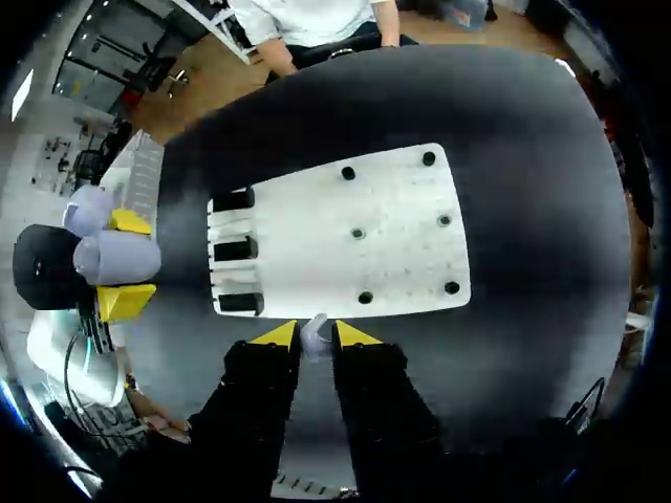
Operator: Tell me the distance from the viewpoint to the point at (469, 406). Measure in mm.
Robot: approx. 157 mm
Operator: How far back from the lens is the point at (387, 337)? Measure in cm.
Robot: approx. 19.7 cm
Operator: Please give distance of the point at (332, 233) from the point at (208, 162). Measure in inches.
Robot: approx. 9.3 in
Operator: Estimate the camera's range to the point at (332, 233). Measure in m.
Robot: approx. 0.215 m
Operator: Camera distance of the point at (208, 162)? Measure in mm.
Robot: approx. 298 mm
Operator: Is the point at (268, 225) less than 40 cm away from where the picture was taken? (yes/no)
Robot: yes
